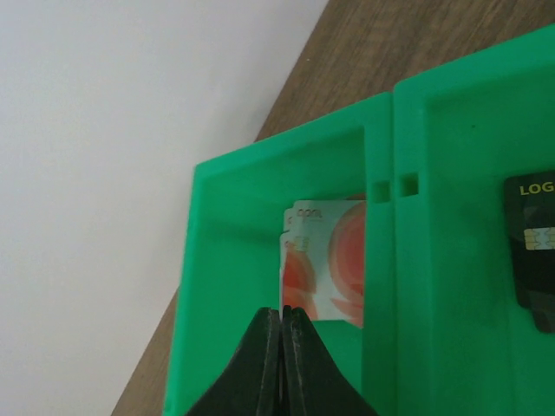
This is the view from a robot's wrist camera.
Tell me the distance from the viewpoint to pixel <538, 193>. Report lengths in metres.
About 0.135m from the camera.
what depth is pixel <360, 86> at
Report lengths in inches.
Looks like 8.7in.
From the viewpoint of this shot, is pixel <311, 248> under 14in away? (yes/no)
Yes
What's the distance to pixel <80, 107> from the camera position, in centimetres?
21.4cm from the camera.
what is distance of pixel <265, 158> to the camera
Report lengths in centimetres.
Pixel <265, 158> sits about 15.1cm away.
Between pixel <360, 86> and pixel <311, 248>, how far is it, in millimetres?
~112mm
